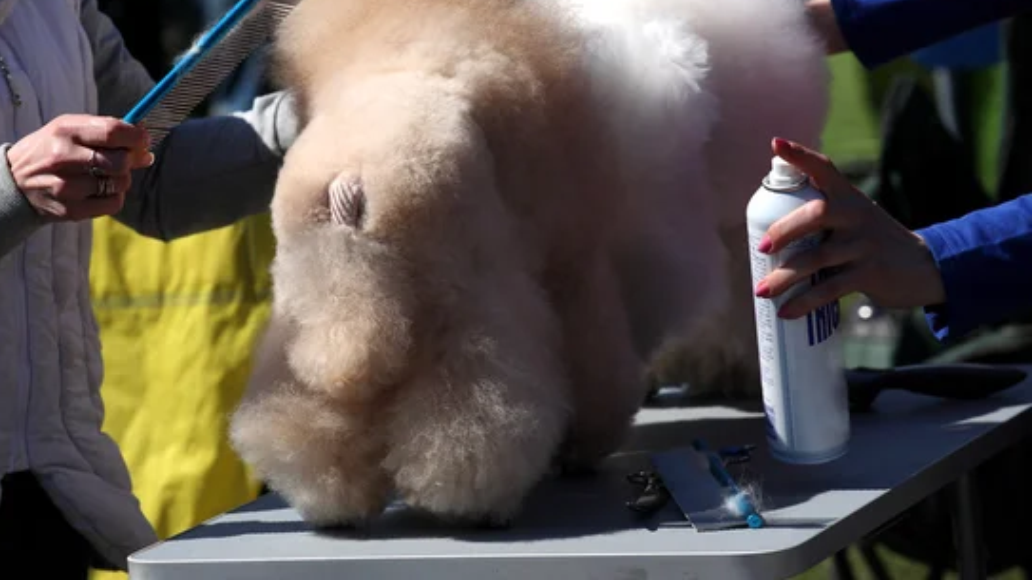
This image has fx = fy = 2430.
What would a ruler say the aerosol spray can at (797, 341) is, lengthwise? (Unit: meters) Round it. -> about 0.2 meters
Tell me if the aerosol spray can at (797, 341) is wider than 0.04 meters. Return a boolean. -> true
